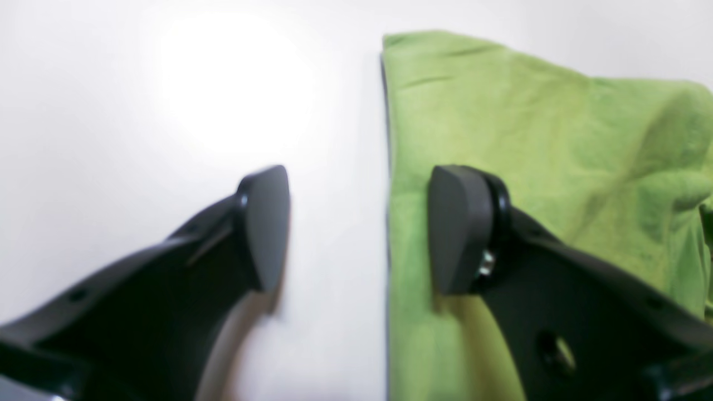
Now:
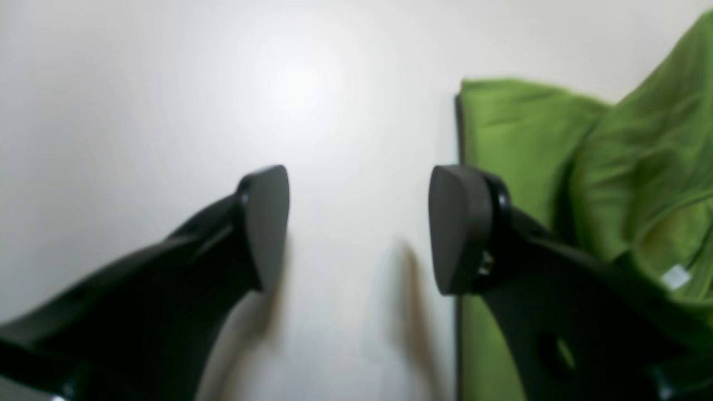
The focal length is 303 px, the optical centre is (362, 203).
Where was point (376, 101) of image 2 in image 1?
[194, 96]
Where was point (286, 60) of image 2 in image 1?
[50, 55]
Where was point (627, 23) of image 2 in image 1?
out of view
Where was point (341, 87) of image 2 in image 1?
[139, 83]
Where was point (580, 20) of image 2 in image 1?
out of view
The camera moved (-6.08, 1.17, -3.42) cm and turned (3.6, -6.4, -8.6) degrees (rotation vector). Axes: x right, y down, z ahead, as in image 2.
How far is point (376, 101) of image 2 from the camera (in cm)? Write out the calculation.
Match in image 1: (194, 96)
Lens distortion: small
With the camera's turn undone = (194, 96) rotated by (-3.6, 6.4, 8.6) degrees = (254, 102)
Parallax in x = 254 - 376 = -122 px
Pixels from centre = 254 - 362 = -108 px
Depth = (focal length · move right - pixels from centre · move ahead) / parallax = (303 · (-6.08) - (-108) · (-3.42)) / (-122) = (-1842.24 - 369.36) / (-122) = -2211.6 / (-122) = 18.1 cm
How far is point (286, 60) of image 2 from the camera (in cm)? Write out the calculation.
Match in image 1: (50, 55)
Lens distortion: too large to triangulate
Depth ≈ 17.4 cm
